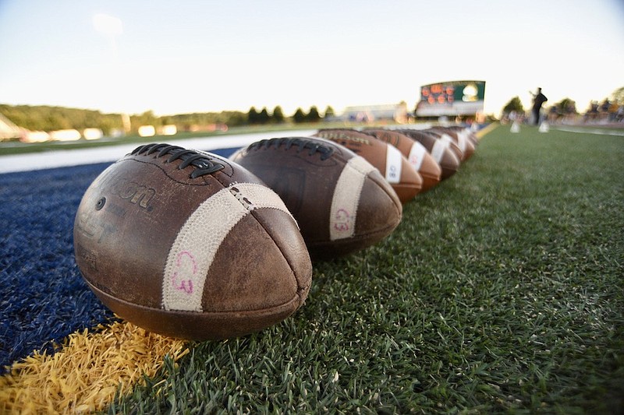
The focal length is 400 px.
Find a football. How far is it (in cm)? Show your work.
Position in the image: (190, 244)
Edges: (80, 205), (307, 289)
Apparent size = sqrt((307 - 80)**2 + (289 - 205)**2) = 242 px
True size ~ 21.3 cm
Distance from the camera = focal length * true size / apparent size = 400 * 21.3 / 242 = 35.2 cm
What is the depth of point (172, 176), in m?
0.37
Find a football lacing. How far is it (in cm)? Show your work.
Position in the image: (183, 156)
Edges: (136, 147), (221, 169)
Apparent size = sqrt((221 - 136)**2 + (169 - 147)**2) = 88 px
True size ~ 8.5 cm
Distance from the camera = focal length * true size / apparent size = 400 * 8.5 / 88 = 38.6 cm
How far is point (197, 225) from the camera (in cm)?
34.5
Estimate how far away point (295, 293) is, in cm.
36.7
